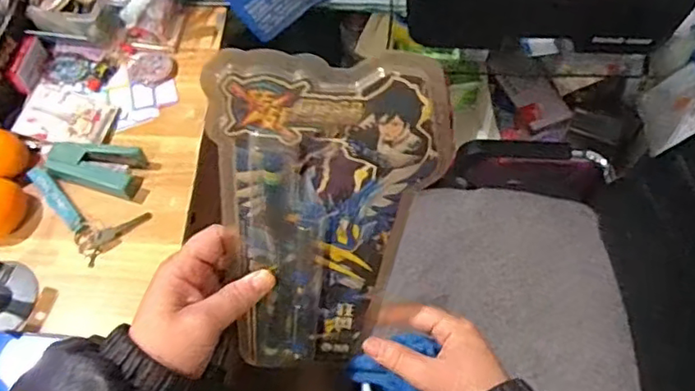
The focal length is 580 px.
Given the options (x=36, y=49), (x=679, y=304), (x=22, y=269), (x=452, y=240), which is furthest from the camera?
(x=452, y=240)

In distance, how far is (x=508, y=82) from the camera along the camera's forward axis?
3.677 feet

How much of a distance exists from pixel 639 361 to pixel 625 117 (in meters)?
0.469

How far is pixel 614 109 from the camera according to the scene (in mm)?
1136

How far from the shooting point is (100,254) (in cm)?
65.0

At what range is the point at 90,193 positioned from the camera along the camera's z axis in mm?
668

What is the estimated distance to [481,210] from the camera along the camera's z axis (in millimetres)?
1031

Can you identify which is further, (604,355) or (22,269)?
(604,355)

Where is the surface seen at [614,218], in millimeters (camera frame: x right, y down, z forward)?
(451, 38, 985)

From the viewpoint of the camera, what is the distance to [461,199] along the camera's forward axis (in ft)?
3.402

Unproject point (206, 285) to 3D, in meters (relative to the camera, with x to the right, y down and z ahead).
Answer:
(-0.099, 0.063, 0.412)

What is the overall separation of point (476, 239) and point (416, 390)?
0.609m

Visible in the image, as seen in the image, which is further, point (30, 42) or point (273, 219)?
point (30, 42)

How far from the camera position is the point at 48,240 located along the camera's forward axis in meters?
0.657

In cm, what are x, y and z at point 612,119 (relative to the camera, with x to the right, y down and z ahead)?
(51.5, -14.8, 113.5)

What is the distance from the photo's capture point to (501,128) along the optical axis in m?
1.139

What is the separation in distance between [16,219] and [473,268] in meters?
0.692

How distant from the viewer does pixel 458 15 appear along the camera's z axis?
29.97 inches

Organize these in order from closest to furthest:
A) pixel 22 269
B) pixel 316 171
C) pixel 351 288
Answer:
1. pixel 316 171
2. pixel 351 288
3. pixel 22 269

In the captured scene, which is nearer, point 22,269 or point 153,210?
point 22,269

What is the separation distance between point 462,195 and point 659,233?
12.38 inches

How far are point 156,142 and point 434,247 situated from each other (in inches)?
19.97

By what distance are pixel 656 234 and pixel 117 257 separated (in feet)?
2.539
